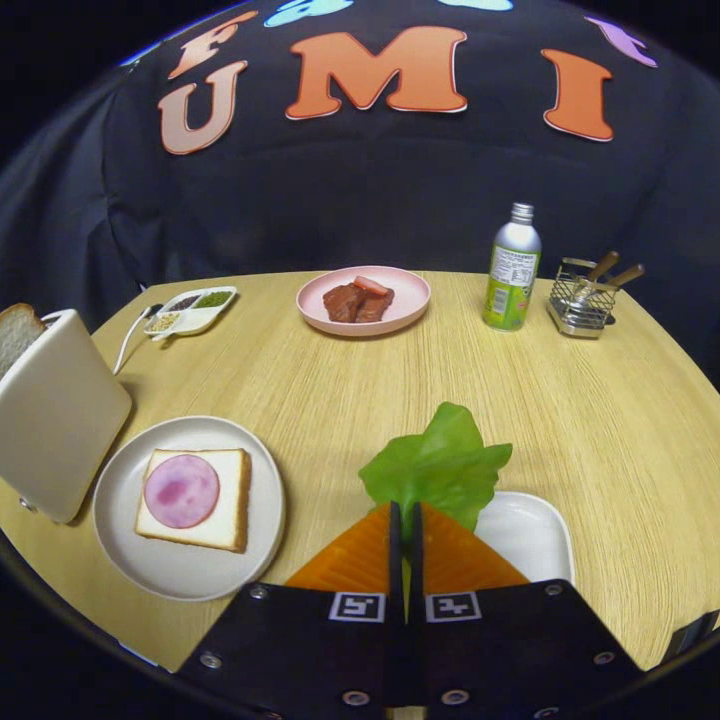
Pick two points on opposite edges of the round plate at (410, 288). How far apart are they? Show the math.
Physical size ≈ 21.2 cm
Edge pixels: (296, 301), (428, 301)
Size in pixels = 428 − 296 = 132 px
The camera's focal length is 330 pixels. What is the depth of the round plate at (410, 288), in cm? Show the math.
Distance = focal length × physical size ÷ size in pixels = 330 × 21.2 ÷ 132 = 53.0 cm
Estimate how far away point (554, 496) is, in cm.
24.6
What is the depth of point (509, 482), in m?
0.262
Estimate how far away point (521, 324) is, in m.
0.459
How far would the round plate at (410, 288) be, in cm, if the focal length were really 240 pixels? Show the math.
Distance = focal length × physical size ÷ size in pixels = 240 × 21.2 ÷ 132 = 38.5 cm
